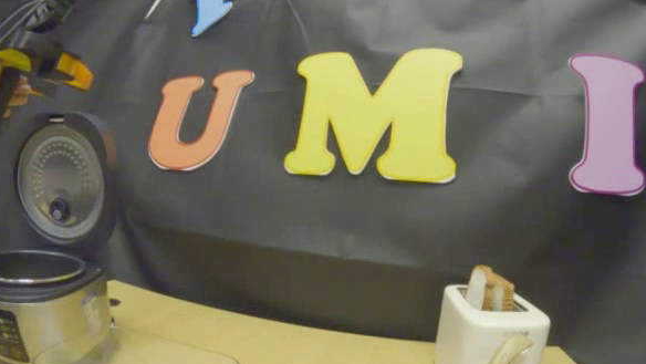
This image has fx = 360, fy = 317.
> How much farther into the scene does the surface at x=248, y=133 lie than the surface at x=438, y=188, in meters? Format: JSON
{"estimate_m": 0.218}
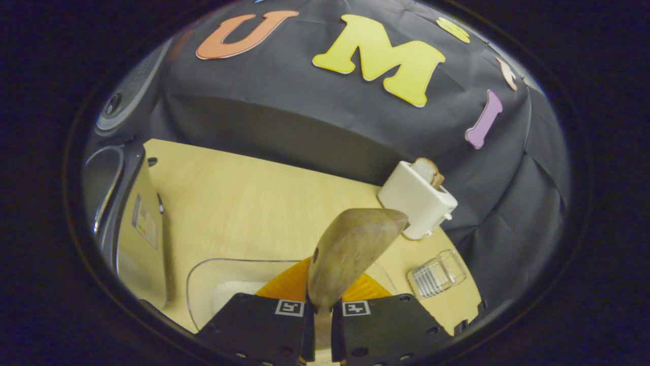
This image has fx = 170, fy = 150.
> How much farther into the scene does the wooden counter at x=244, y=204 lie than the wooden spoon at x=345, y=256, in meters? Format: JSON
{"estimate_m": 0.245}
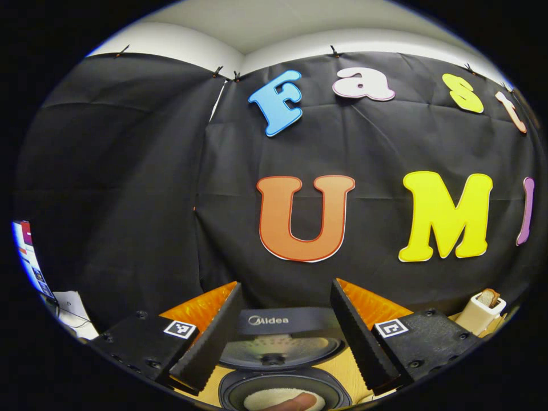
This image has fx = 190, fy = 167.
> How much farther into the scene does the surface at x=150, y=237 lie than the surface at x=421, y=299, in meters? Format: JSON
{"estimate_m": 0.220}
